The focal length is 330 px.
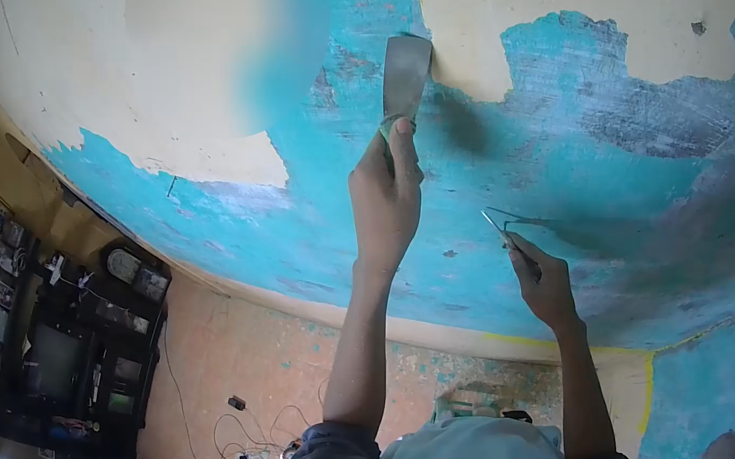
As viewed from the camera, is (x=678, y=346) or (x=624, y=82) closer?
(x=624, y=82)

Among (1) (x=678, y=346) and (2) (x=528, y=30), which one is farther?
(1) (x=678, y=346)

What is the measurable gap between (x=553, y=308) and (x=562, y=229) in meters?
0.145

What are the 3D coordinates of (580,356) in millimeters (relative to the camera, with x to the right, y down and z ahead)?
(299, 186, 377)

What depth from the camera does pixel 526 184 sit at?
1.301 feet

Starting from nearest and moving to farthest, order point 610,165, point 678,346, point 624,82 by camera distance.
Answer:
point 624,82 → point 610,165 → point 678,346

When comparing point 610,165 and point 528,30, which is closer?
point 528,30

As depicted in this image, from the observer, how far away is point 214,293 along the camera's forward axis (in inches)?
100.00

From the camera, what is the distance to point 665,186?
11.54 inches

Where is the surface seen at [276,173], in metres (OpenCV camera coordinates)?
(-0.160, -0.097, 0.561)

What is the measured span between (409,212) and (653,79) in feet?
0.886

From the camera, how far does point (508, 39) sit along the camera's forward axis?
0.229 meters

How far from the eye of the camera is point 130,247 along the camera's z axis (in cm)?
245.3

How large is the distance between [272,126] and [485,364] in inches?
76.97

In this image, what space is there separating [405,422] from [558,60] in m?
2.049

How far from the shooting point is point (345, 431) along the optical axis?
1.107 feet

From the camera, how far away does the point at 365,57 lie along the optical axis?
0.972 feet

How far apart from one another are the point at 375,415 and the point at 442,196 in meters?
0.323

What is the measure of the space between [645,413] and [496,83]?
1.664m

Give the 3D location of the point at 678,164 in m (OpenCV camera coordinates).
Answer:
(0.362, -0.076, 0.255)

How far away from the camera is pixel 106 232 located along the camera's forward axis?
212.4 centimetres

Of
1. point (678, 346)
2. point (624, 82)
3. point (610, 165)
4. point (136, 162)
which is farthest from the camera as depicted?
point (678, 346)

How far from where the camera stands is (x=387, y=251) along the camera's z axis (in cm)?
30.1
